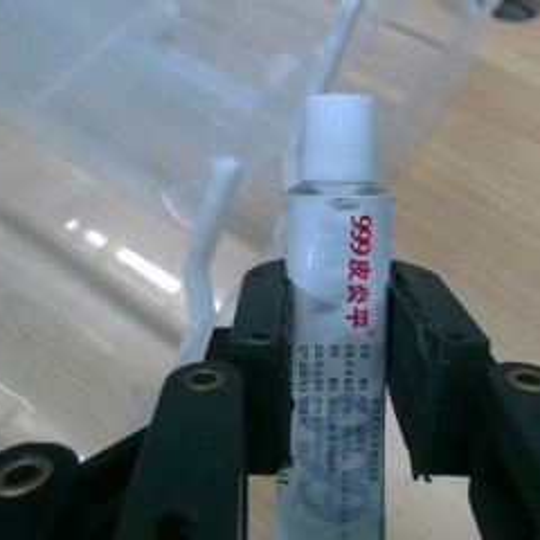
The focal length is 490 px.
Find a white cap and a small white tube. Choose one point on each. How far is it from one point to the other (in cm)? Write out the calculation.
White cap: at (338, 120), depth ~ 9.2 cm
Small white tube: at (338, 226), depth ~ 8.9 cm
Gap in the image plane ~ 2.0 cm
Depth gap = 9.2 - 8.9 = 0.3 cm
Total distance = sqrt(gap in the image plane**2 + depth gap**2) = sqrt(2.0**2 + 0.3**2) = 2.0 cm
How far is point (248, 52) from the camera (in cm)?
35.6
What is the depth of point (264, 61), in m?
0.35
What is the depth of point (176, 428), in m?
0.06
